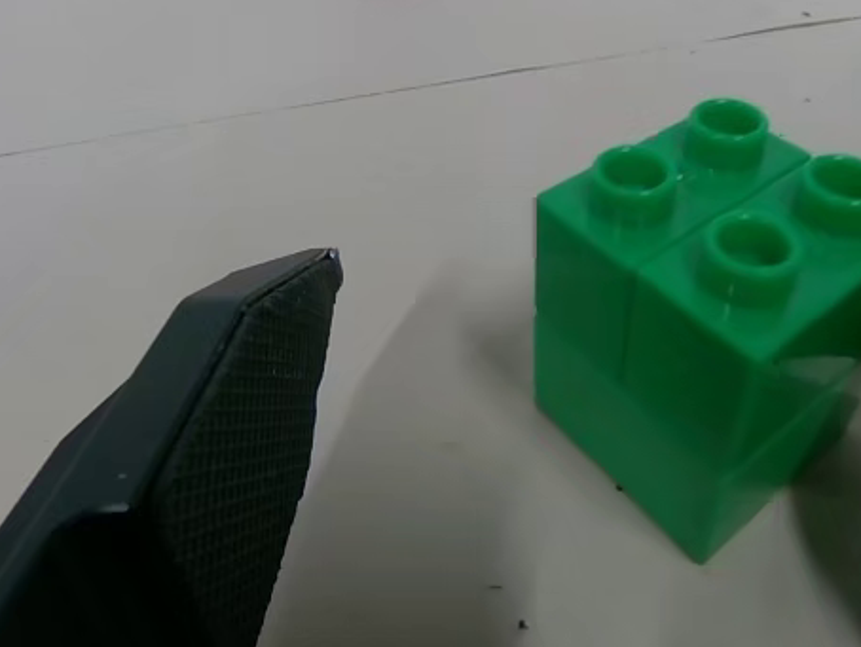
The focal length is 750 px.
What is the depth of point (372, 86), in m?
0.17
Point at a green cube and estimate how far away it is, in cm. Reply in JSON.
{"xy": [727, 312], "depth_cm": 6.9}
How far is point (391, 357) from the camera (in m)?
0.11
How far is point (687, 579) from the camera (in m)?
0.09
